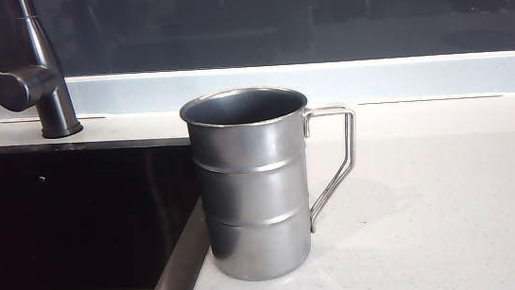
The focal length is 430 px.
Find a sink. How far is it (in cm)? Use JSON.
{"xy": [75, 231], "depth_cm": 50.4}
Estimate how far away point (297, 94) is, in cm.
26.6
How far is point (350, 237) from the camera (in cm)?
30.9
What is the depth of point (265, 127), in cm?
22.6
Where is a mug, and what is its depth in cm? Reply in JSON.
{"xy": [257, 185], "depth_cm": 24.2}
